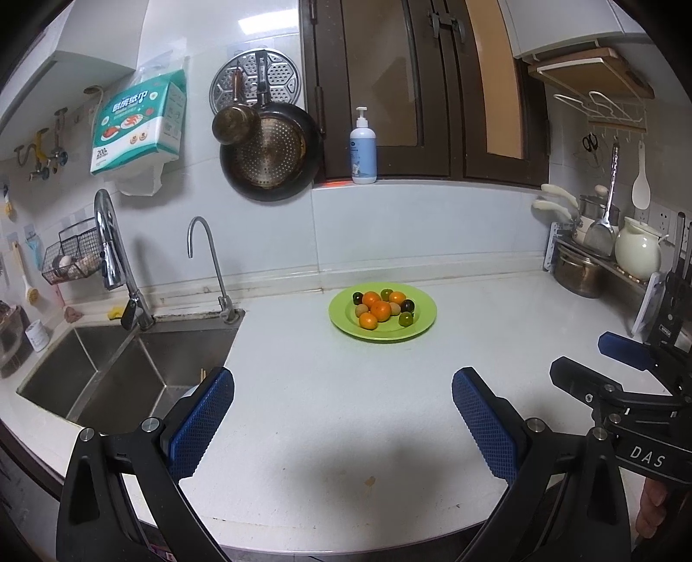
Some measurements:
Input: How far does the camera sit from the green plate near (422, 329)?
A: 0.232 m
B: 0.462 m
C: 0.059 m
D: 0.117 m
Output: B: 0.462 m
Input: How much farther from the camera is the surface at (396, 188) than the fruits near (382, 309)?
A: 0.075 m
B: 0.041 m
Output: A: 0.075 m
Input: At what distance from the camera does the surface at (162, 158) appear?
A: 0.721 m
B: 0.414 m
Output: B: 0.414 m
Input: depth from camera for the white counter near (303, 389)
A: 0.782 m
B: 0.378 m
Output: B: 0.378 m
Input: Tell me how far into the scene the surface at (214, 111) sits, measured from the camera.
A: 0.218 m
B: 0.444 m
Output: B: 0.444 m
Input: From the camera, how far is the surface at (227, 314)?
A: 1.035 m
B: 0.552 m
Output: B: 0.552 m
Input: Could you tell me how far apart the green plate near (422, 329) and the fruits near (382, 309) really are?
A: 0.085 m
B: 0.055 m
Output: A: 0.085 m
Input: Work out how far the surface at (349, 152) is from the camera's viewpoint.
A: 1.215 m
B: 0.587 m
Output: B: 0.587 m
